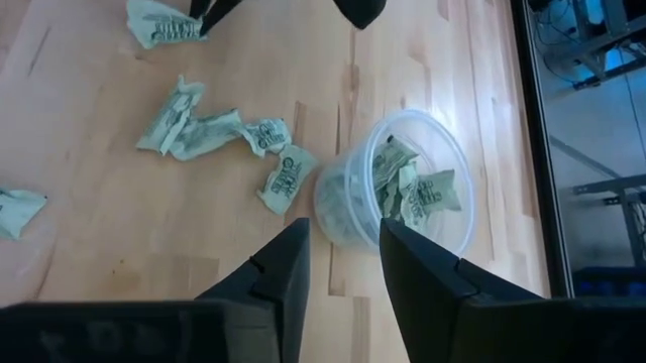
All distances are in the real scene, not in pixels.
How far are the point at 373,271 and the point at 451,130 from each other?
0.683ft

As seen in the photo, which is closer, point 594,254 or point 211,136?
point 211,136

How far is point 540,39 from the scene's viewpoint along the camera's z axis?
10.010ft

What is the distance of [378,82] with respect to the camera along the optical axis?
13.39 inches

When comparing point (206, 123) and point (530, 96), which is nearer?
point (206, 123)

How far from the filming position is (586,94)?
3.174 m

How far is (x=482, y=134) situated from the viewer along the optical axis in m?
0.431

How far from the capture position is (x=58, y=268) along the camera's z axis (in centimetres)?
17.0

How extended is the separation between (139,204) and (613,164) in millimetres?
4124

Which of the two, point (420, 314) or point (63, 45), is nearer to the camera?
point (420, 314)

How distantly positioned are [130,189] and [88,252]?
4.1 centimetres

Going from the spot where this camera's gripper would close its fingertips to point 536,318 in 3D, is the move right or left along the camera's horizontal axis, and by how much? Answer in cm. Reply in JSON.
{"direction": "right", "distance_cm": 1.6}

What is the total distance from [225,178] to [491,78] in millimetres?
429

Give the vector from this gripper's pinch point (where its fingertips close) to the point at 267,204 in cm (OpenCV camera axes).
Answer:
(-4.9, -0.1, 12.9)

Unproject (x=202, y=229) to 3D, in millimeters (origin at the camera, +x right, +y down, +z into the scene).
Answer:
(-78, 32, 213)

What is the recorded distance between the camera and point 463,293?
0.060m

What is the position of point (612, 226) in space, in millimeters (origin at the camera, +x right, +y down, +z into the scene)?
(2475, 402, 2780)

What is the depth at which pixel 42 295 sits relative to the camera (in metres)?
0.164

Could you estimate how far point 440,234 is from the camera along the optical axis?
0.776ft

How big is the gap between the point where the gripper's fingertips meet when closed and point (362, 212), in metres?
0.095

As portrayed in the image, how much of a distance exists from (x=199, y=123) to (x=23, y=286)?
0.417 feet

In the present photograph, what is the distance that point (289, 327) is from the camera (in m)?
0.069

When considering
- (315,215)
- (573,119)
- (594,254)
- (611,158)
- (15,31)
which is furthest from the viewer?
(611,158)

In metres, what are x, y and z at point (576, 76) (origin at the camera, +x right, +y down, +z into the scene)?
(2.407, -0.975, 3.078)

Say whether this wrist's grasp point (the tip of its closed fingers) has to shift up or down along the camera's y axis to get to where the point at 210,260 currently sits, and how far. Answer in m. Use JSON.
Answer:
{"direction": "down", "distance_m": 0.034}

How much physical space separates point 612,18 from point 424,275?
3.792 m

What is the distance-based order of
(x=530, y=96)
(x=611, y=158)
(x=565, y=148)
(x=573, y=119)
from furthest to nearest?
(x=611, y=158)
(x=573, y=119)
(x=565, y=148)
(x=530, y=96)
